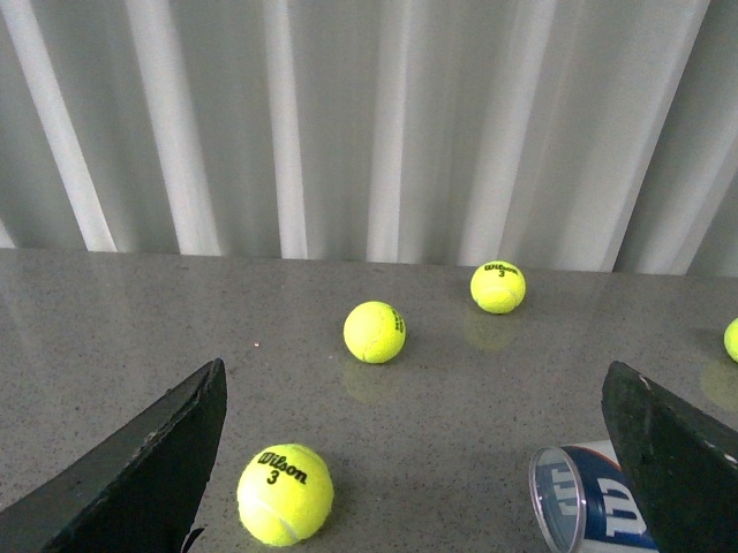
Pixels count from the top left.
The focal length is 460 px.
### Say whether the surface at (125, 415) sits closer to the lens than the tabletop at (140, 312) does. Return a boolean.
True

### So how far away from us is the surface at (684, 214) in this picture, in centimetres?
Around 66.2 centimetres.

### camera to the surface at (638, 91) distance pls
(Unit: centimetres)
Around 57.3 centimetres.

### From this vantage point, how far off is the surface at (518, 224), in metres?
Around 0.679 metres.

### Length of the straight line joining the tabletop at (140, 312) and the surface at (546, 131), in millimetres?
Around 572 millimetres.

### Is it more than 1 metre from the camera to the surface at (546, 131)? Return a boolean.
False

